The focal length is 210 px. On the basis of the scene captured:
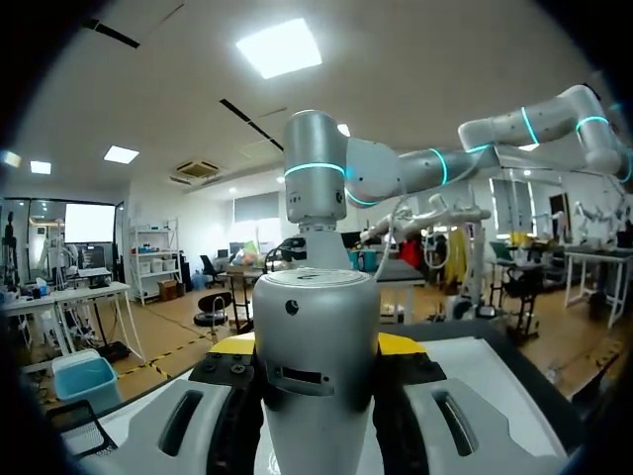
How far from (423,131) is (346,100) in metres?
1.422

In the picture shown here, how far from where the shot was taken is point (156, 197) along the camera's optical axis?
145.11 inches

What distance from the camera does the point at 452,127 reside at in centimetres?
234.9

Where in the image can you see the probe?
[316, 296]

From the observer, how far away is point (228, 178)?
4.132m

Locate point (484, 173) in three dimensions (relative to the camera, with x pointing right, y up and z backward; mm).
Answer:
(435, 190, -410)

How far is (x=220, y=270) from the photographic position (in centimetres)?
528.1

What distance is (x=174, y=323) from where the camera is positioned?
224.4cm

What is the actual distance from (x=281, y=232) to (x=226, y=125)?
3208mm

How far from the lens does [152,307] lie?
2.738 m

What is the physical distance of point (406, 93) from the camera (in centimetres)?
179.3

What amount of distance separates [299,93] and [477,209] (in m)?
2.125

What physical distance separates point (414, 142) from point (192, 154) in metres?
3.841

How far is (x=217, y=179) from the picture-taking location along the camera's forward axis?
13.792 feet

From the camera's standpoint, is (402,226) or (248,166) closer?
(402,226)

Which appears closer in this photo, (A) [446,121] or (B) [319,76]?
(B) [319,76]

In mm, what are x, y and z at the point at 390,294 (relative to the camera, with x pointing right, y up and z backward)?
(1158, -836, -3329)
